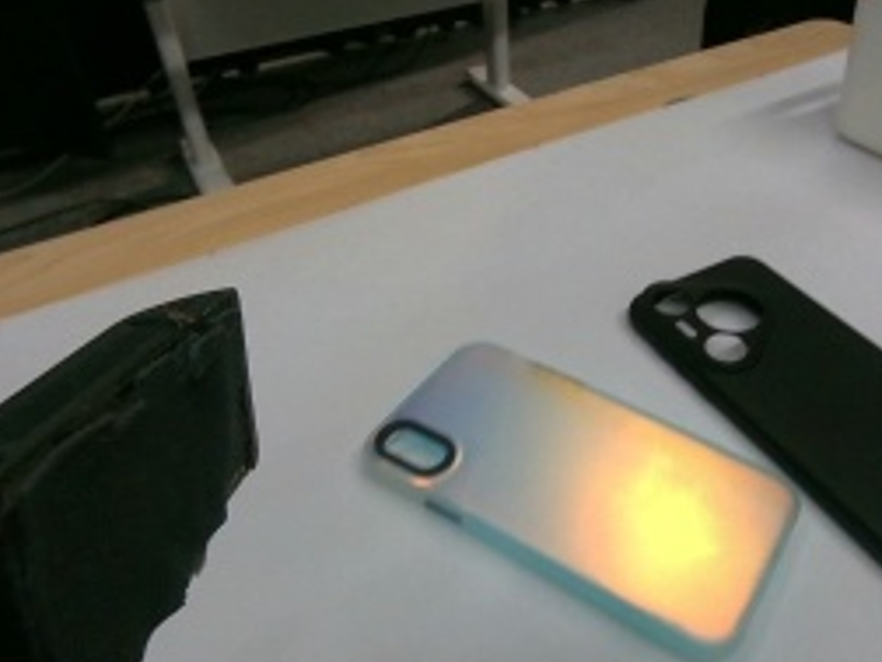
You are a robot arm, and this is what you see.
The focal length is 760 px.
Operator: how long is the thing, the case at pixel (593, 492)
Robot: 15 cm.
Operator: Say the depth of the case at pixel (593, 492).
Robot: 27 cm.
